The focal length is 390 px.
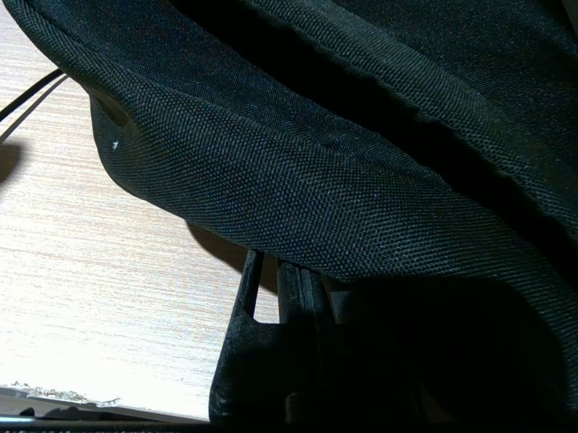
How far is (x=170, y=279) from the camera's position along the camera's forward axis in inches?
8.67

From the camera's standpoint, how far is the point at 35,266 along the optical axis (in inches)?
8.45

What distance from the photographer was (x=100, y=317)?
20.5 centimetres

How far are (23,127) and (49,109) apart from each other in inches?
0.89

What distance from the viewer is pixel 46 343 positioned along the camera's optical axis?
19.6 cm

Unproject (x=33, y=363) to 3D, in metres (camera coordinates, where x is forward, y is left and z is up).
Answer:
(0.191, 0.132, -0.076)

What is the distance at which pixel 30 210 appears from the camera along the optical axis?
231mm

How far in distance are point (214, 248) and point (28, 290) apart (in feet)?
0.35

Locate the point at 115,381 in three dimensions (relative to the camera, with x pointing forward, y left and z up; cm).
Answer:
(19.1, 8.8, -8.4)

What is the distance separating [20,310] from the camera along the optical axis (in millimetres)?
203

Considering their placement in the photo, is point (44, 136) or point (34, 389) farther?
point (44, 136)

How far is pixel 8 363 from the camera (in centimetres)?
19.0

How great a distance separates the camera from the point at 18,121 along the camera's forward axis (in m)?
0.26

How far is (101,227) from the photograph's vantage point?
231 mm

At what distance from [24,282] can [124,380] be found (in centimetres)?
8.3

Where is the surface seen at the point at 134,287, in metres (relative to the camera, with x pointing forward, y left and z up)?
(0.216, 0.088, -0.040)

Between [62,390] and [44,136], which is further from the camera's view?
[44,136]

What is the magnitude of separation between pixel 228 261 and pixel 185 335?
48mm

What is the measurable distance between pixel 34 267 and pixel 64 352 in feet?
0.18

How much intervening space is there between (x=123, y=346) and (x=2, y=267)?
3.47 inches
